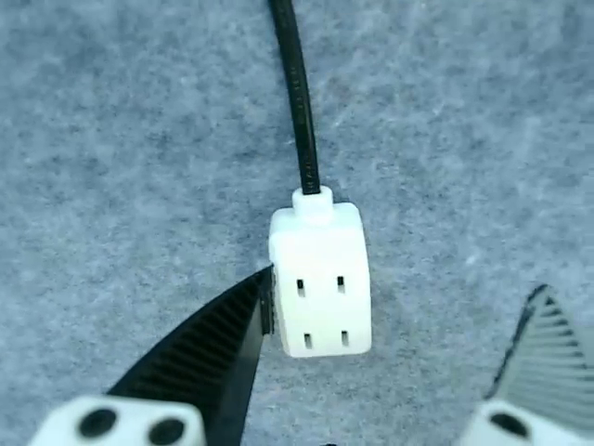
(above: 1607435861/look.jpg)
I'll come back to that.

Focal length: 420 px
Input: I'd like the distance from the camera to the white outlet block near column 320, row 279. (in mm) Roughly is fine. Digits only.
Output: 122
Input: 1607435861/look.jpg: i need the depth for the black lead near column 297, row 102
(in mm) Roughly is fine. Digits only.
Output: 110
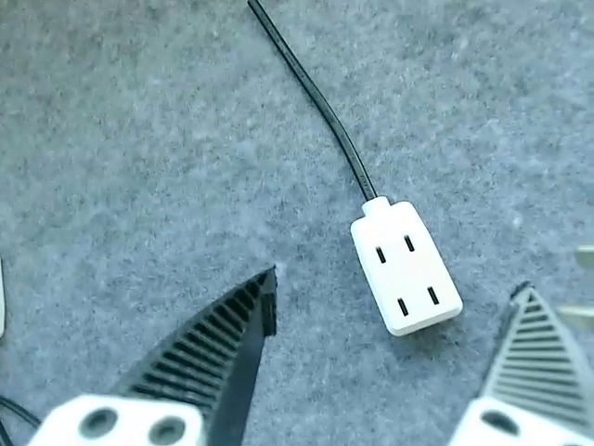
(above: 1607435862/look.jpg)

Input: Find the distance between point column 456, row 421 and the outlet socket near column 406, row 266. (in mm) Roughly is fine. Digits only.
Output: 64
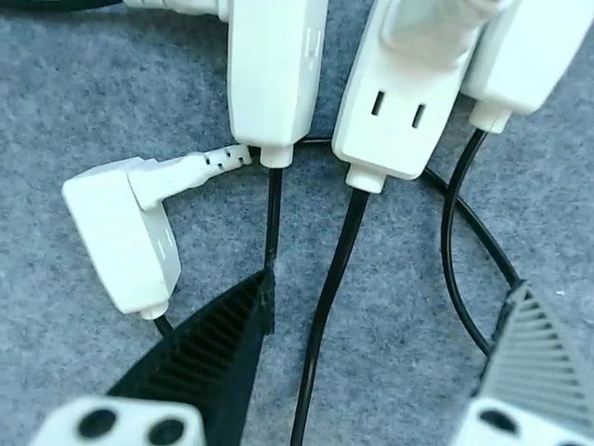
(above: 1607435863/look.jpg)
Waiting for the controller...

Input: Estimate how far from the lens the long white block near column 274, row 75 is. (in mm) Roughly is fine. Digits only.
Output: 109
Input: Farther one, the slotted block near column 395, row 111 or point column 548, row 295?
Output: point column 548, row 295
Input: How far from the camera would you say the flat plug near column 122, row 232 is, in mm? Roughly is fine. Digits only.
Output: 132
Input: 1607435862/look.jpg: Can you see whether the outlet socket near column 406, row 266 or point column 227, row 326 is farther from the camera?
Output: outlet socket near column 406, row 266
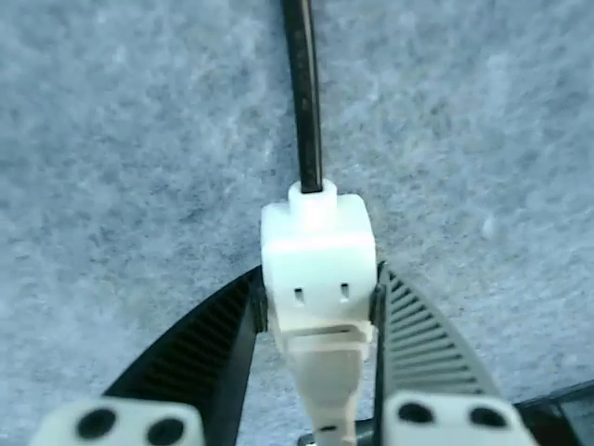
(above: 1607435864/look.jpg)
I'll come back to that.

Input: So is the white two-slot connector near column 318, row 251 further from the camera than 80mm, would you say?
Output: Yes
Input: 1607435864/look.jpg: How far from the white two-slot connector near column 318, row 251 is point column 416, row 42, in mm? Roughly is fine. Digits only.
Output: 50
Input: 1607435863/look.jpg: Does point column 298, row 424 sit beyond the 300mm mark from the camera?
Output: No
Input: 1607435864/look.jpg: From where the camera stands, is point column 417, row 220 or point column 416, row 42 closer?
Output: point column 416, row 42
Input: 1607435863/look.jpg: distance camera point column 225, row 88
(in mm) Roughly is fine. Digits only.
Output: 140
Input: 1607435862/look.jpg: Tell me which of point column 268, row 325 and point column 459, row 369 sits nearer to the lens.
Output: point column 268, row 325
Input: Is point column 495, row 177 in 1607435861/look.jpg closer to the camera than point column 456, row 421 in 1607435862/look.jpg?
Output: Yes
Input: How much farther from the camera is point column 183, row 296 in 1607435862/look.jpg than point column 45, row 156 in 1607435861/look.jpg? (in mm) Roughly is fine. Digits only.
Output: 81
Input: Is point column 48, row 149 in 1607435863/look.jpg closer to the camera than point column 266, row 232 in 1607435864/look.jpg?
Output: No
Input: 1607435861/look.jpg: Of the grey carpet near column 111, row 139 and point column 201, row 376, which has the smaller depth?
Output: point column 201, row 376
